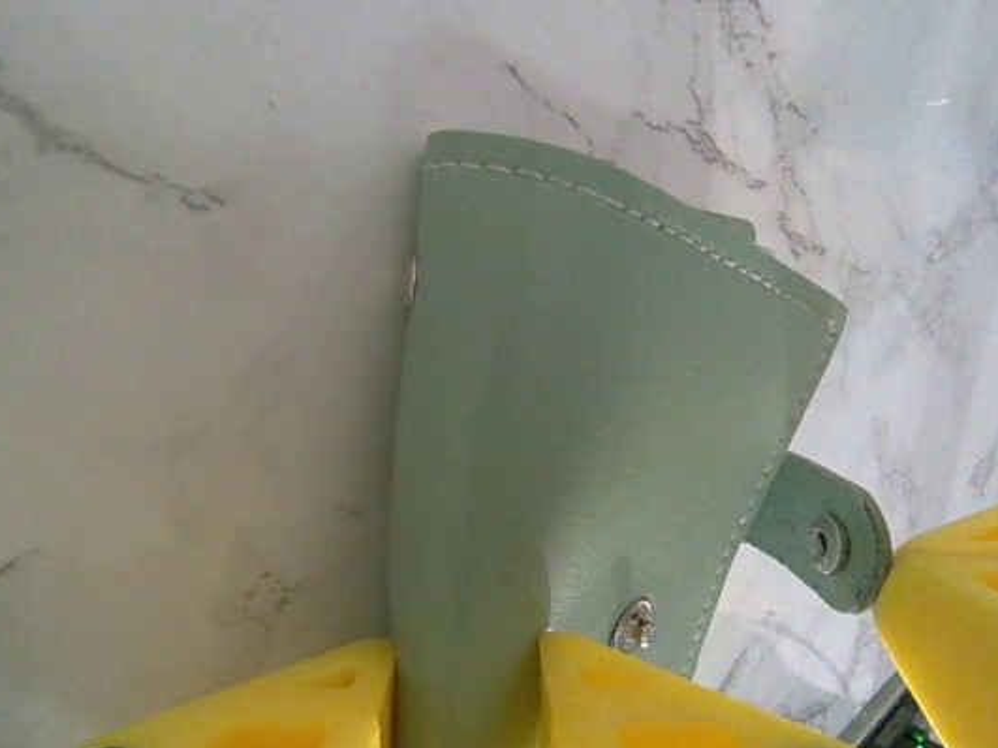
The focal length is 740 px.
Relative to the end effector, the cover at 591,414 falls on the right.
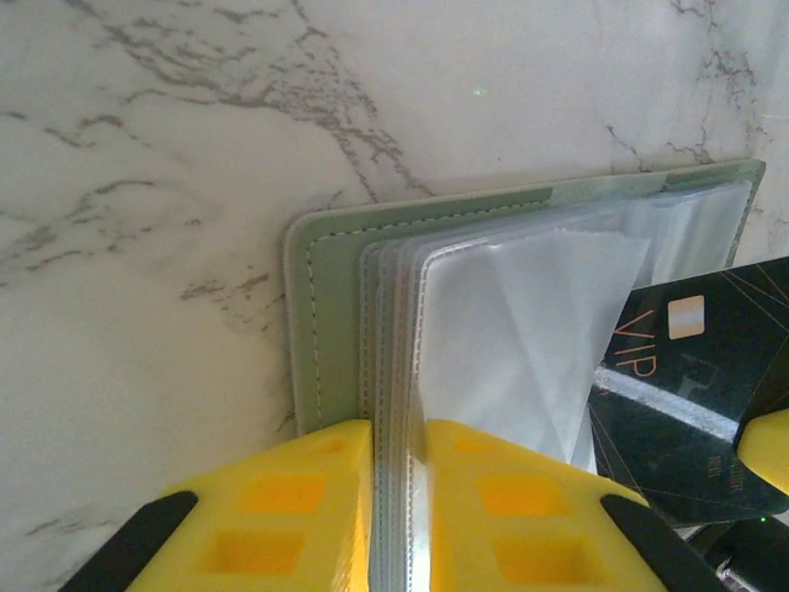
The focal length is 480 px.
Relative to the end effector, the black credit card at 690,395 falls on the right.
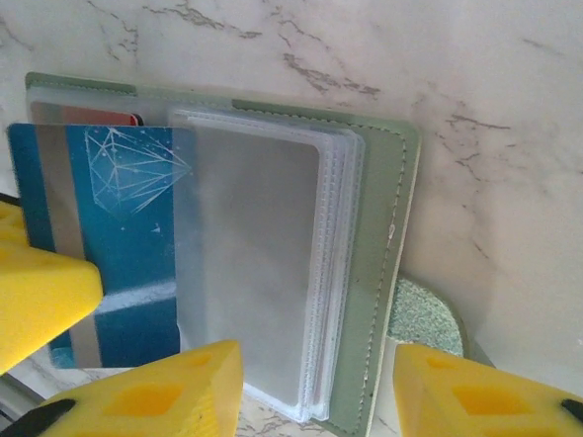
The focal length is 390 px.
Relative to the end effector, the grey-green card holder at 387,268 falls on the right.
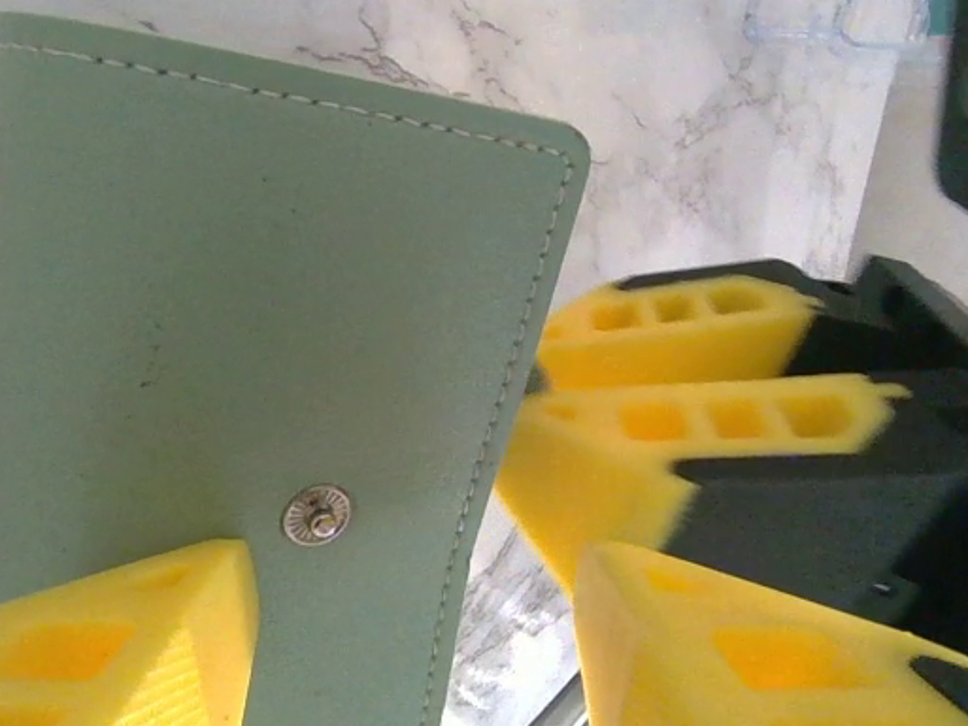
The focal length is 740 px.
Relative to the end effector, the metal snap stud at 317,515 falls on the left.
